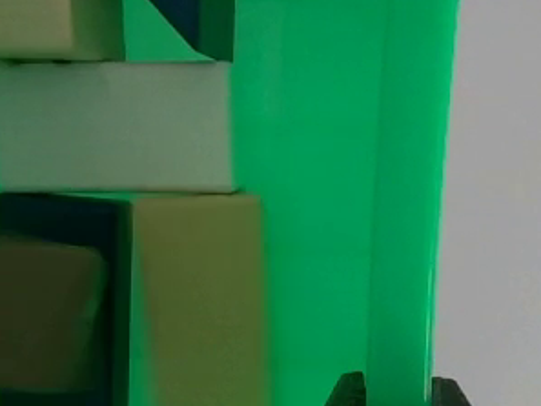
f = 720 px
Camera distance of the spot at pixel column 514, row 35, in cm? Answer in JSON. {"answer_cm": 42.6}
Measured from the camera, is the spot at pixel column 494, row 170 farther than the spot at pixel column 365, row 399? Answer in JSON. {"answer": true}
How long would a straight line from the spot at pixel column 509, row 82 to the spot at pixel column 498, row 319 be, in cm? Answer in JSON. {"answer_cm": 14.4}
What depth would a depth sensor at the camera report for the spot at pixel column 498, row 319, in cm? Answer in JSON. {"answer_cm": 42.0}
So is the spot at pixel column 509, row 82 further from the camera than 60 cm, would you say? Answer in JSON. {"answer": false}
